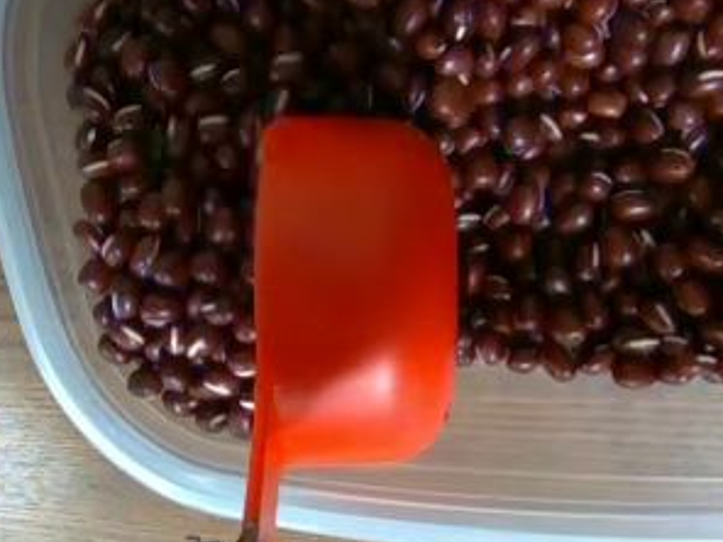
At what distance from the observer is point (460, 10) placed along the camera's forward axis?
0.428 ft

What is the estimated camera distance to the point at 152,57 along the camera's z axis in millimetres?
137

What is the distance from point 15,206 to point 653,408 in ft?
0.47

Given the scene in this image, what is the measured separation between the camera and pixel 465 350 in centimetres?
14.5

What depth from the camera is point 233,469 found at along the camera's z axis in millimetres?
139

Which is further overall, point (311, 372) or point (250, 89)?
point (250, 89)

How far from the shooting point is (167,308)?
13.9 cm

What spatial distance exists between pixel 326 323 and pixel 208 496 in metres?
0.05

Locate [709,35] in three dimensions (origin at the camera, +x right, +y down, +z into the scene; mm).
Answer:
(54, -37, 133)

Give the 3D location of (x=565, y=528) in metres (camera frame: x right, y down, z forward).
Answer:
(0.030, 0.039, 0.121)

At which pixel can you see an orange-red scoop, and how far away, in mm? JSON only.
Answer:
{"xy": [352, 308], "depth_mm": 105}

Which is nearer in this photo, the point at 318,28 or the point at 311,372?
the point at 311,372

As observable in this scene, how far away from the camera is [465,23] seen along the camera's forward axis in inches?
5.16

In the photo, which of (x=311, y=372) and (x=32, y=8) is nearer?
(x=311, y=372)

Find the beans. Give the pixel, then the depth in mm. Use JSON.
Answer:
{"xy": [670, 103], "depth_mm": 138}

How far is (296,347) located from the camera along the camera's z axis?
0.339ft

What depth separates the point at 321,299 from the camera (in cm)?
10.5

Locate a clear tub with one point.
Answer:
(13, 74)

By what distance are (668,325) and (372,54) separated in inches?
2.66

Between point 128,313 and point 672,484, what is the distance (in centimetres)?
13.1
